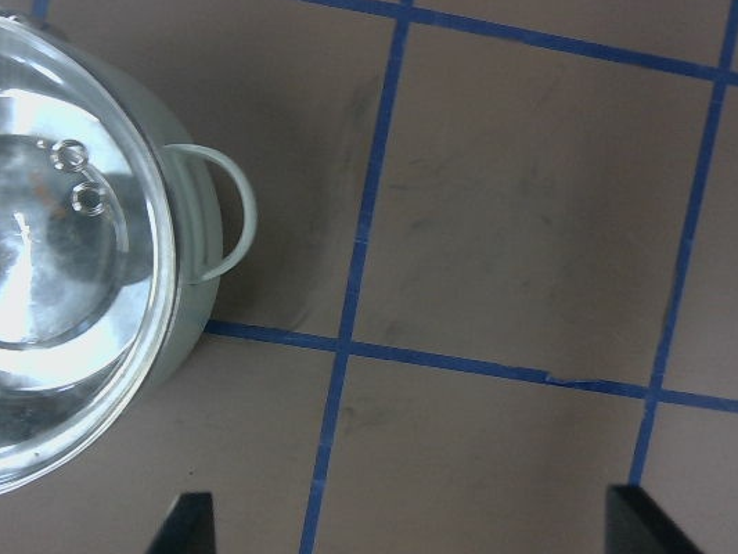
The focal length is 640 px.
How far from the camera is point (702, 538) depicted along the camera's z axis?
499mm

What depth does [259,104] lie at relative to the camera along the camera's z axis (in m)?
0.437

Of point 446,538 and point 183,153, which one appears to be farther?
point 446,538

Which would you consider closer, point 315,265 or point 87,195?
point 87,195

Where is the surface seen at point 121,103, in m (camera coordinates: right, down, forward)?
(-0.118, -0.083, 0.302)

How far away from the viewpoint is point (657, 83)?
456mm

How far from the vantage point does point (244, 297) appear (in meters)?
0.451

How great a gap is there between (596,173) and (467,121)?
10.1 cm

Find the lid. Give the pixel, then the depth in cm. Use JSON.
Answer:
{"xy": [35, 292], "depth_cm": 40.1}

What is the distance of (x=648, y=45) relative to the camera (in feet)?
1.484

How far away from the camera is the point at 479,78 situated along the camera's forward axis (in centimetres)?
44.7

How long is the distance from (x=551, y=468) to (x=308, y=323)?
213mm

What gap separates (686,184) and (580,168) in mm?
80

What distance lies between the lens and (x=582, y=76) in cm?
45.2

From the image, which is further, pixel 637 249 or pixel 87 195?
pixel 637 249

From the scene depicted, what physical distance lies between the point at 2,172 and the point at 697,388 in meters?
0.506

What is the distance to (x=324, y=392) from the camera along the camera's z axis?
0.463m

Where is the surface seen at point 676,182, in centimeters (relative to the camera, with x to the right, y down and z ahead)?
(22.3, -6.9, 46.5)
